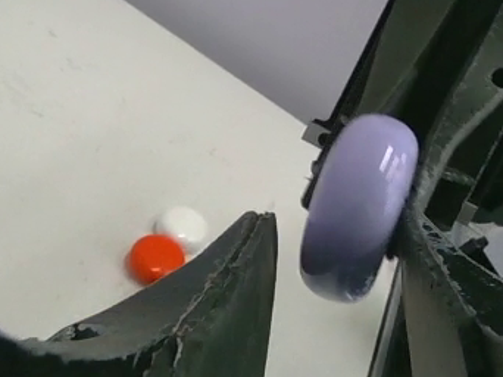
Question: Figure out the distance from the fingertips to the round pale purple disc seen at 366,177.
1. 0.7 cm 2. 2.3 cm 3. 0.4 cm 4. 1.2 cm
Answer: 2

